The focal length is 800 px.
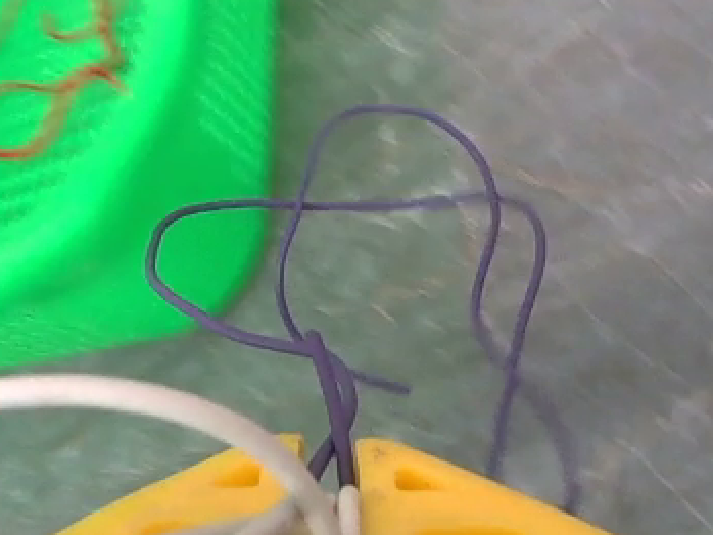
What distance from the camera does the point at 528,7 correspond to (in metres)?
0.252

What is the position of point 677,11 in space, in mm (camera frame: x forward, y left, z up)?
(228, -94, 75)

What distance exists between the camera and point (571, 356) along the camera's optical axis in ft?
0.660

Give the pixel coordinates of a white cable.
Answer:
[25, 395]

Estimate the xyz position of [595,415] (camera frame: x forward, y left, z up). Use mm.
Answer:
(193, -56, -34)

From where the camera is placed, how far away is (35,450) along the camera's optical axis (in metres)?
0.263

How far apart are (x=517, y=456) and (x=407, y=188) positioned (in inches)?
3.37

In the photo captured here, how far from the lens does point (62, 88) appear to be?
33.1 cm

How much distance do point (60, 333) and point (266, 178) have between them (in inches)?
3.13

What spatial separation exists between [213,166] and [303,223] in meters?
0.048

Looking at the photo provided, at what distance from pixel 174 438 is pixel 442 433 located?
84mm

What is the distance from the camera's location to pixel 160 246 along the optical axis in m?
0.202

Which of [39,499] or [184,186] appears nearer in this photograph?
[184,186]

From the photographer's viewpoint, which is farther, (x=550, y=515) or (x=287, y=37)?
(x=287, y=37)

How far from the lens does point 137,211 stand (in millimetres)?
183

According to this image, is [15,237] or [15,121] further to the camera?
[15,121]

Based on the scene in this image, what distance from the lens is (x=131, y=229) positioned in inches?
7.28

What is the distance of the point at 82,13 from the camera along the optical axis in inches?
13.91
